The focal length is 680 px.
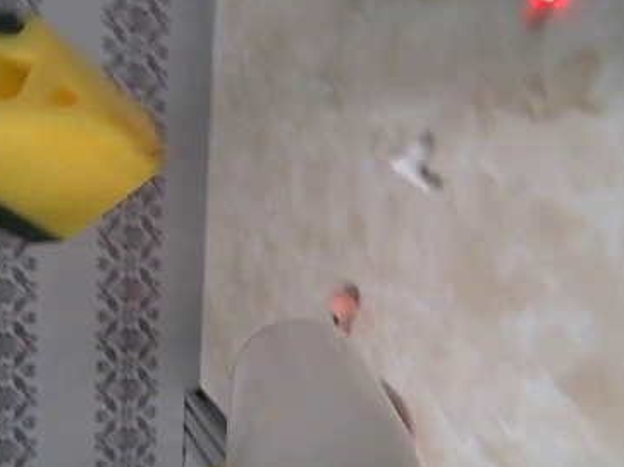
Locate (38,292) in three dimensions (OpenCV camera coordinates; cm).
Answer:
(-29.6, 6.5, 73.8)

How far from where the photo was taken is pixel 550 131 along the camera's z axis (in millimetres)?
267

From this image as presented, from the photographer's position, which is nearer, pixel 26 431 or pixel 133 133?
pixel 133 133

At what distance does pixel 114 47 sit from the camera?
74.7 centimetres

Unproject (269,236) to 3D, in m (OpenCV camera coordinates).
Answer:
(-0.035, 0.002, 0.558)

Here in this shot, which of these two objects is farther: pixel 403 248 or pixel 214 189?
pixel 214 189

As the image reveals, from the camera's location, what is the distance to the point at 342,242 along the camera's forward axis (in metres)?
0.43

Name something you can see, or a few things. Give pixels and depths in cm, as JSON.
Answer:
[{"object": "white earbud", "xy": [415, 158], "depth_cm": 35.8}]

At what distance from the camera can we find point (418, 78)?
0.36 meters

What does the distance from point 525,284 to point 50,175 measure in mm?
203

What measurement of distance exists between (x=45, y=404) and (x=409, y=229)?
558 millimetres

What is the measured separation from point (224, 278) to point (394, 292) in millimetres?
330

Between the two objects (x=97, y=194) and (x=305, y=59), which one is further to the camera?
(x=305, y=59)

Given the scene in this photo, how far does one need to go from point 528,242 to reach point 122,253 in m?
0.58

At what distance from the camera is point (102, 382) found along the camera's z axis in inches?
30.47

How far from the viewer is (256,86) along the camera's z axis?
0.59m

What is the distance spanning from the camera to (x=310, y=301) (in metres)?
0.48

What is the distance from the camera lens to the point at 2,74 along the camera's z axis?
0.13 meters
